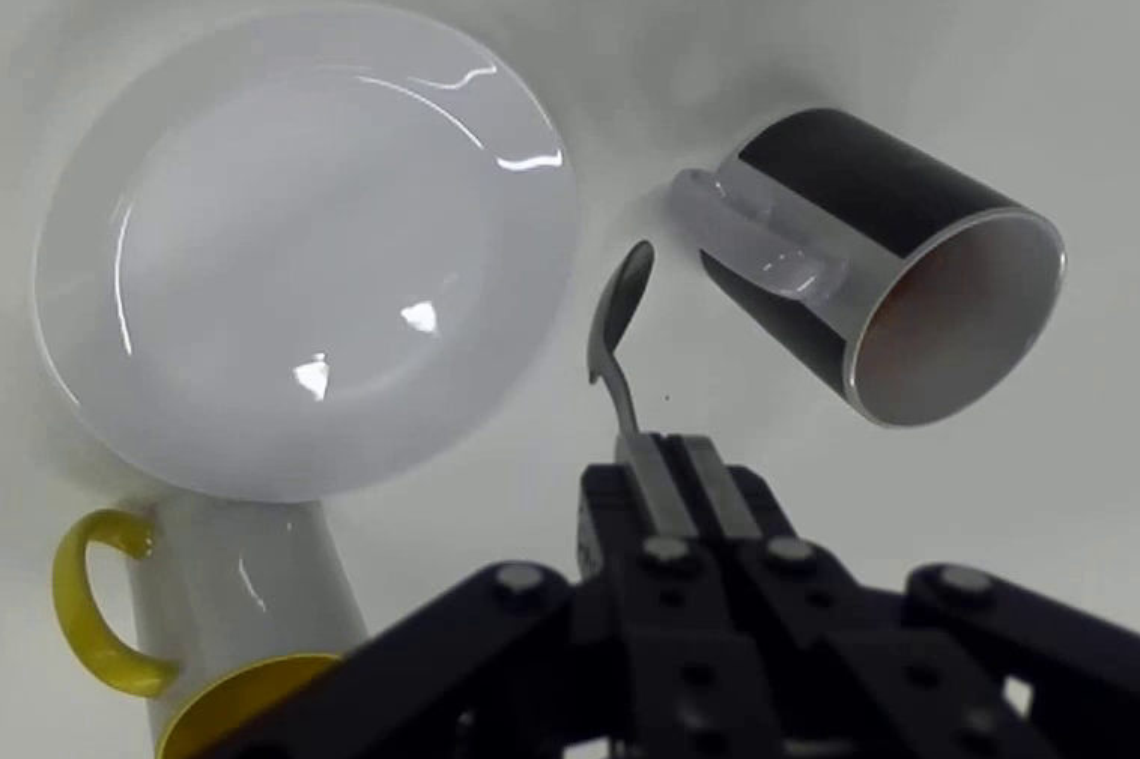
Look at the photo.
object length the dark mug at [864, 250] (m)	0.130
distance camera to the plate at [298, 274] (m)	0.364
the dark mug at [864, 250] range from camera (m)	0.340
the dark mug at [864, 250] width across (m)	0.082
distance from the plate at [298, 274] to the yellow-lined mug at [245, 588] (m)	0.112
